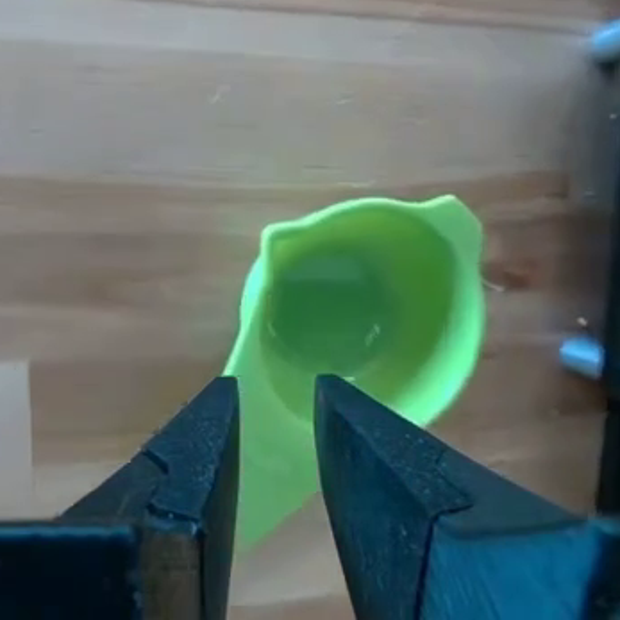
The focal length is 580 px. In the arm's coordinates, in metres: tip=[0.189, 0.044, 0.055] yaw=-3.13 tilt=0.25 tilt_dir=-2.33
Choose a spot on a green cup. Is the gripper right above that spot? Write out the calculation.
Green cup: pixel (360, 326)
Spot straight below the gripper: (244, 347)
Offset right in the image ~ 0.044 m
Offset up in the image ~ -0.003 m
Image right, in the arm's axes = (cos(yaw), sin(yaw)) = (cos(-3.13), sin(-3.13)) = (-1.000, -0.012)
Image up, in the arm's axes = (-sin(yaw), cos(yaw)) = (0.012, -1.000)
Move = offset right * image right + offset up * image up = 0.044 * (-1.000, -0.012) + (-0.003) * (0.012, -1.000) = (-0.044, 0.002) m
Goal = tip + move = (0.189, 0.044) + (-0.044, 0.002) = (0.145, 0.046) m
Length of the move = sqrt((-0.044)**2 + 0.002**2) = 0.044 m
Lined up (within 0.02 m)? 0.044 >= 0.02, so no
